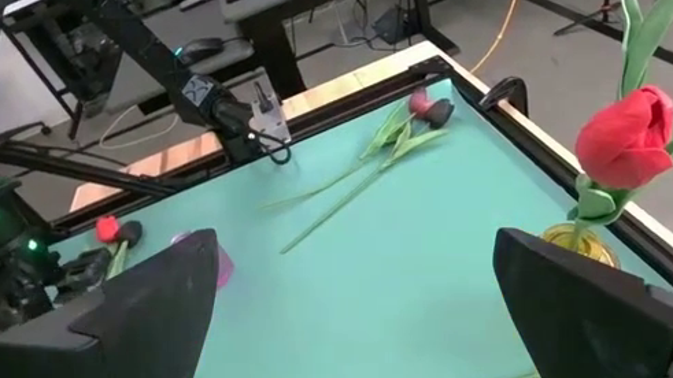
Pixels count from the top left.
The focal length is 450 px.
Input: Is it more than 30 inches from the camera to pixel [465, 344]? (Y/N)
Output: N
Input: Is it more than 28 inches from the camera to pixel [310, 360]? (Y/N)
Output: N
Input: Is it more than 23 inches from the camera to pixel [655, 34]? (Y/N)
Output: N
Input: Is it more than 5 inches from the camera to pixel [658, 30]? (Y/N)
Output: Y
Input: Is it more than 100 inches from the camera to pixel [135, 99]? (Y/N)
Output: N
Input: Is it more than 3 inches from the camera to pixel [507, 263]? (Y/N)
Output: Y
